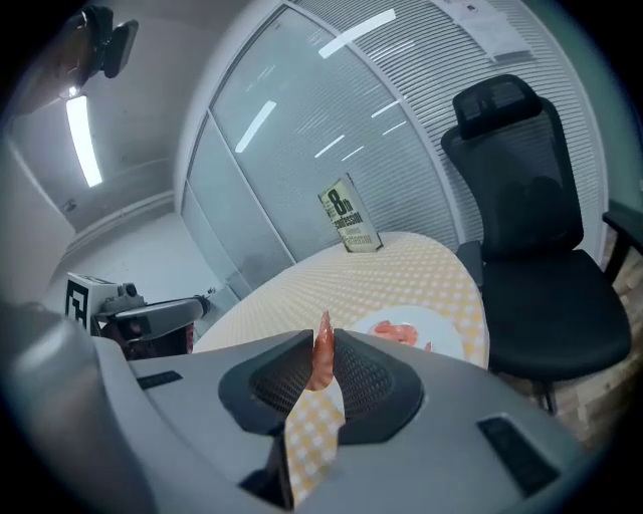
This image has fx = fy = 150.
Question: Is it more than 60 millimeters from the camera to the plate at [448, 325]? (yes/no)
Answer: Yes

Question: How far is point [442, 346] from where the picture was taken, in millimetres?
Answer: About 118 millimeters

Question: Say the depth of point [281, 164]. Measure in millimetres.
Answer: About 859 millimeters

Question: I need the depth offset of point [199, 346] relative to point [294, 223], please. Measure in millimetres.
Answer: About -549 millimeters

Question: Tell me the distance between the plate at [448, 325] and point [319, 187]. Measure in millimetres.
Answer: About 857 millimeters

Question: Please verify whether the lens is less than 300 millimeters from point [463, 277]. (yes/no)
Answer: Yes

